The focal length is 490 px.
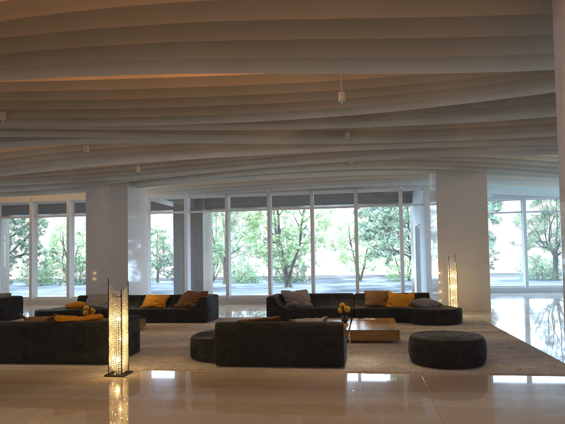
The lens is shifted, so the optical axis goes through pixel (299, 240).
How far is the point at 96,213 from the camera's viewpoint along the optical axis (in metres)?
13.7

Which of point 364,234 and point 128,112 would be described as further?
point 364,234

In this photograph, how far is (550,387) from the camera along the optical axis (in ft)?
16.8

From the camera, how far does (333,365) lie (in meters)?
6.10

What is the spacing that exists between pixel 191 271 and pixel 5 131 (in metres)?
8.53

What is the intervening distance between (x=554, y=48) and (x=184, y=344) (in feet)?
21.6

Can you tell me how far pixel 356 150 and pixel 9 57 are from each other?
605 centimetres

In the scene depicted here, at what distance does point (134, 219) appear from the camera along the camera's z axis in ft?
46.0

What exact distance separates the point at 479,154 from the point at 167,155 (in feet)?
21.6

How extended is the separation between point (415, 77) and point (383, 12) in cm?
200

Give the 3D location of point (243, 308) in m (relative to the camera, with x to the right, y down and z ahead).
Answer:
(-1.61, 1.96, 14.09)

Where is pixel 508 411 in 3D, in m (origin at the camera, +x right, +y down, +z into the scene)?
(1.87, 1.52, 4.37)

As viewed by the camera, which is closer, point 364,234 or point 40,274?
point 364,234

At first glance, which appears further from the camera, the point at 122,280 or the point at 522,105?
the point at 122,280

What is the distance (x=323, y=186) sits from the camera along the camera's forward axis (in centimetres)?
1468

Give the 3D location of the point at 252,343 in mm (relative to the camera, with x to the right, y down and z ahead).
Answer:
(-599, 1310, 6234)

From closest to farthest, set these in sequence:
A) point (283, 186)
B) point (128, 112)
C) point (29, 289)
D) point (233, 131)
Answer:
point (128, 112) → point (233, 131) → point (283, 186) → point (29, 289)

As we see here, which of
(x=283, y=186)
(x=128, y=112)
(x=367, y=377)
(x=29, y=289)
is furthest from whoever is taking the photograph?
(x=29, y=289)

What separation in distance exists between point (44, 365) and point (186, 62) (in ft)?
14.5

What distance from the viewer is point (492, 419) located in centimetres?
414

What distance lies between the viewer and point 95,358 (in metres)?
6.55

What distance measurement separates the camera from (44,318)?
6976mm

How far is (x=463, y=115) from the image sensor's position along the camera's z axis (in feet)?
25.2
